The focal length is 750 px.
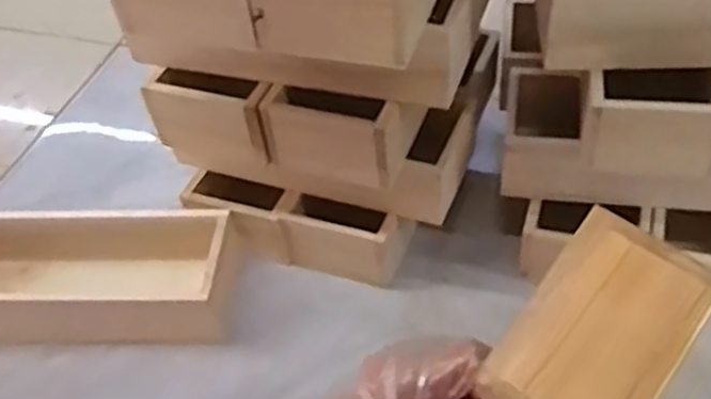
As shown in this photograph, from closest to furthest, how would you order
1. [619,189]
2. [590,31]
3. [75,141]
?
1. [590,31]
2. [619,189]
3. [75,141]

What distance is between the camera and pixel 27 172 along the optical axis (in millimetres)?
844

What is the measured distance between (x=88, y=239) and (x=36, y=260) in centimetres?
6.0

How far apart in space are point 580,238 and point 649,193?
0.333 metres

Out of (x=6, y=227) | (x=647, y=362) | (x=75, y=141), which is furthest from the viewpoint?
(x=75, y=141)

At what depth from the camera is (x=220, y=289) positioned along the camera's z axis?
682 mm

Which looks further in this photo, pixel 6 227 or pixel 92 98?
pixel 92 98

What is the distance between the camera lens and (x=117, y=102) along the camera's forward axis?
94.4 cm

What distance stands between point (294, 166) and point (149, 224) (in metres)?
0.174

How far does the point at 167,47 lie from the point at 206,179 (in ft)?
0.632

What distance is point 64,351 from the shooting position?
0.670m

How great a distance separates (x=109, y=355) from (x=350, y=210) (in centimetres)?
24.8

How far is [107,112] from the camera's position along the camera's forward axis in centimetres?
93.6

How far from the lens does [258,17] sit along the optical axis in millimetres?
486

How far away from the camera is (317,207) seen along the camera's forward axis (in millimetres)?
680

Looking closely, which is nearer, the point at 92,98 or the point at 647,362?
the point at 647,362

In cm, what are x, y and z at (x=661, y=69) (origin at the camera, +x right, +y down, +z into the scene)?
(23.0, -9.7, 56.0)

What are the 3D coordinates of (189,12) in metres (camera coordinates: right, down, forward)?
(-0.114, -0.129, 0.522)

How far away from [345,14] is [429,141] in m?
0.181

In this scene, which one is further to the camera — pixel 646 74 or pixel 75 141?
pixel 75 141

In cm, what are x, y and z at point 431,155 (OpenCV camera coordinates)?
(6.3, -3.6, 61.1)

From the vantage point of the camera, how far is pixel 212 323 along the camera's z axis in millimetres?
658

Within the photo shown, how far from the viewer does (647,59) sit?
0.554 m
